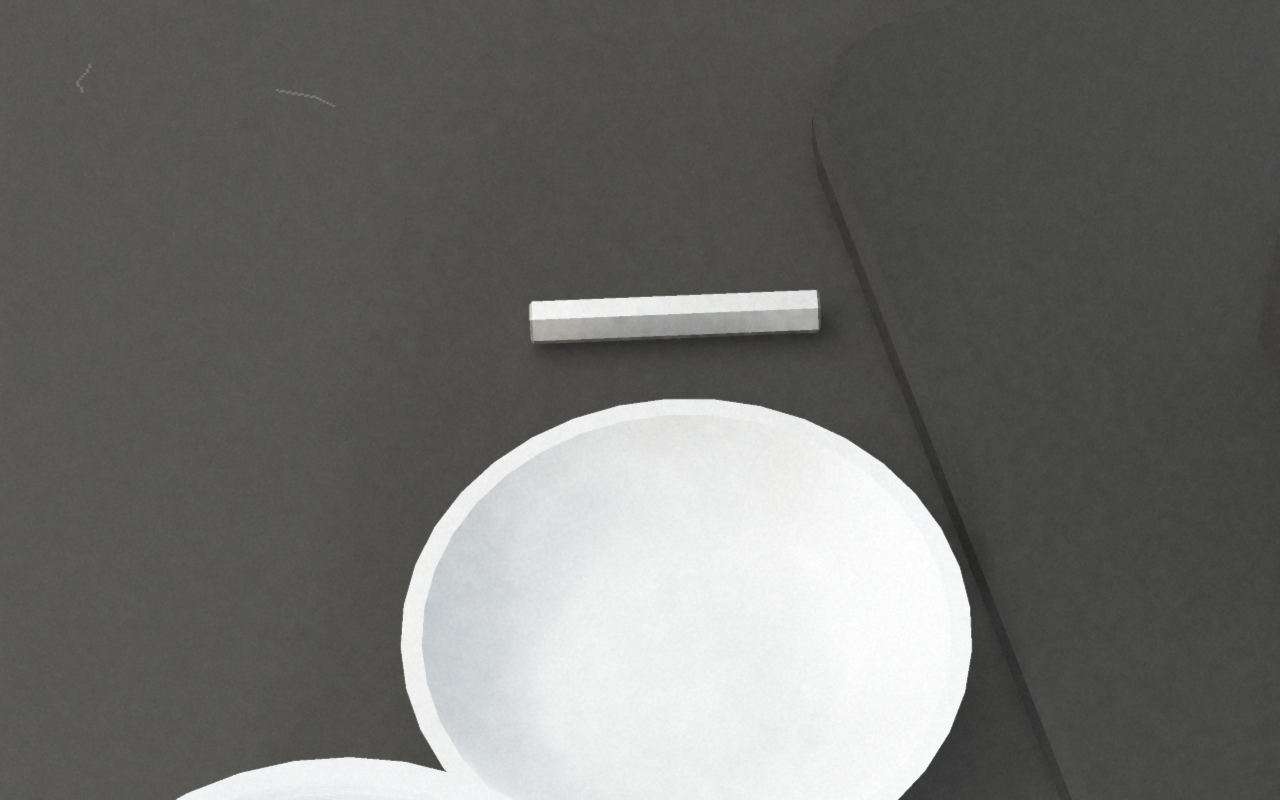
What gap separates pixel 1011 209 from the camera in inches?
21.23

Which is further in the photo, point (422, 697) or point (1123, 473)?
point (1123, 473)

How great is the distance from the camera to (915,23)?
1.850 ft

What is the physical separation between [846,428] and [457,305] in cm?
6.7

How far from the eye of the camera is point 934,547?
490 mm

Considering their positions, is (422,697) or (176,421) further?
(176,421)

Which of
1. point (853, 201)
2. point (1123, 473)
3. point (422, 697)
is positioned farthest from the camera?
point (853, 201)

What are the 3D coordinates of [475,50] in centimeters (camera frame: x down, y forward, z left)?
(-6.0, 57.6, 2.8)

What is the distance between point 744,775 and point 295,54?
16.5 cm

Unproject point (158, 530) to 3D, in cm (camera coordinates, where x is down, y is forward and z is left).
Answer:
(2.0, 51.8, 7.5)

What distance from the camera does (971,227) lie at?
0.537m

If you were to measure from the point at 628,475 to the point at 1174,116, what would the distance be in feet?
0.377

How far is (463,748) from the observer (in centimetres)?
47.4

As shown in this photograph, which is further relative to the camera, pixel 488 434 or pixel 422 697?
pixel 488 434

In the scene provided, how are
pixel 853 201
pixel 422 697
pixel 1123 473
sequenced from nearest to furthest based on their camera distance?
pixel 422 697
pixel 1123 473
pixel 853 201

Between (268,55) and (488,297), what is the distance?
67 mm

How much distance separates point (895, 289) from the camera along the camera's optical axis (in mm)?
530

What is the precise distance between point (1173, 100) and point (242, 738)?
0.612 feet

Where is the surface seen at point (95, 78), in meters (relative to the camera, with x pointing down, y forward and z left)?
(-0.055, 0.575, 0.094)

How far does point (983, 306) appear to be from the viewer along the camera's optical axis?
527 mm

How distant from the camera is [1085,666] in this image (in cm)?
48.7

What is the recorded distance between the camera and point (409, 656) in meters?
0.481

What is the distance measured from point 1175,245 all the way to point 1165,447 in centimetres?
4.0
